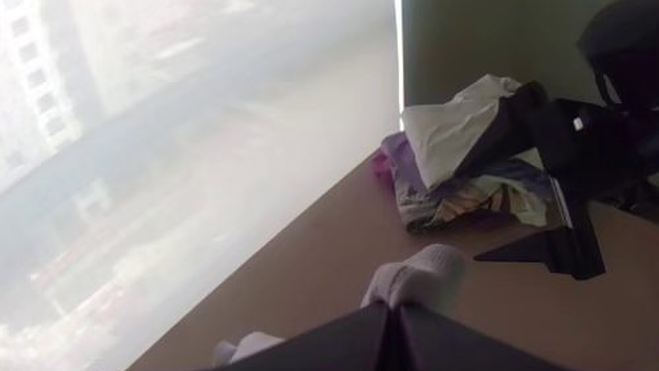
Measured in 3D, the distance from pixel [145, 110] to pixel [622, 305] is 83.2 cm.
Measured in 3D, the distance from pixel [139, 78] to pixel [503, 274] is 66.9 cm.
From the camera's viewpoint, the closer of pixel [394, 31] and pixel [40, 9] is pixel [40, 9].
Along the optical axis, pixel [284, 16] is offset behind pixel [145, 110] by 14.6 cm.
